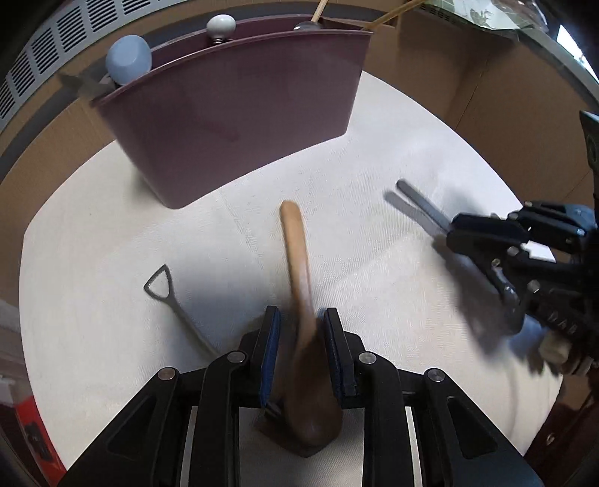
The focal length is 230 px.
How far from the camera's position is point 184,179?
139mm

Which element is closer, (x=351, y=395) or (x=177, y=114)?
(x=351, y=395)

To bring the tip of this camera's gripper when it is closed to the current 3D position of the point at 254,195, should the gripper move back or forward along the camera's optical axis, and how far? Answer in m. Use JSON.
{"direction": "forward", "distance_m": 0.033}

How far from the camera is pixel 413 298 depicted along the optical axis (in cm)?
13.4

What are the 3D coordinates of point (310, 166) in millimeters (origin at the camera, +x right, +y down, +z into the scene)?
(8, -69, 176)

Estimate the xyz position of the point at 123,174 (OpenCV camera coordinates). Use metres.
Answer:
(-0.182, -0.081, 0.176)

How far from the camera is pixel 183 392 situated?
6.3 centimetres

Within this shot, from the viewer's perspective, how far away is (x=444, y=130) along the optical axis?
8.55 inches

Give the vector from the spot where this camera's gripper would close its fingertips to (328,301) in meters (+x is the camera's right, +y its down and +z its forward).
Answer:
(0.017, -0.006, 0.002)

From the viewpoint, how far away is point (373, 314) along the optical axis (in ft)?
0.426

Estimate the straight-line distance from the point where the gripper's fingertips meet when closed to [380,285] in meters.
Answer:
0.053

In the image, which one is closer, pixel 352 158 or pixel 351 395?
pixel 351 395

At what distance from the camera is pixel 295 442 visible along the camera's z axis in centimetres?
9.8

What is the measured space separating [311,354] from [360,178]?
13.3 cm

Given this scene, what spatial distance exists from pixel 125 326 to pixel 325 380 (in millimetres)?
136

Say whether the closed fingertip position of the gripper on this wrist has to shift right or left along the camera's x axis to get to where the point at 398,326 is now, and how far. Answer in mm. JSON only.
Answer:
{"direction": "right", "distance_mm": 60}

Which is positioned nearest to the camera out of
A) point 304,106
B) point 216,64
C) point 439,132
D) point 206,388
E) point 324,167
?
point 206,388

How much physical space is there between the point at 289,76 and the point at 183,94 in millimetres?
65

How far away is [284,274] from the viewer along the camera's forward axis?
0.456 ft

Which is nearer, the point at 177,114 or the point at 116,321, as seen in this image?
the point at 177,114

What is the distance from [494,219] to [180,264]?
21.6 centimetres

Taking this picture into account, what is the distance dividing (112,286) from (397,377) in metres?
0.189

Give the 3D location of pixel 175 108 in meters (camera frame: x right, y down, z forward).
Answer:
(-0.067, -0.077, 0.092)

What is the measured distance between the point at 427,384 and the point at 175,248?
16.4 cm

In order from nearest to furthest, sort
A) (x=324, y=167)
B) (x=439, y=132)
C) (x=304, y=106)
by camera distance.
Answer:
(x=304, y=106)
(x=324, y=167)
(x=439, y=132)

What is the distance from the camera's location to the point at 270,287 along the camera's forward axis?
136 mm

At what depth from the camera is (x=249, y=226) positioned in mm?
152
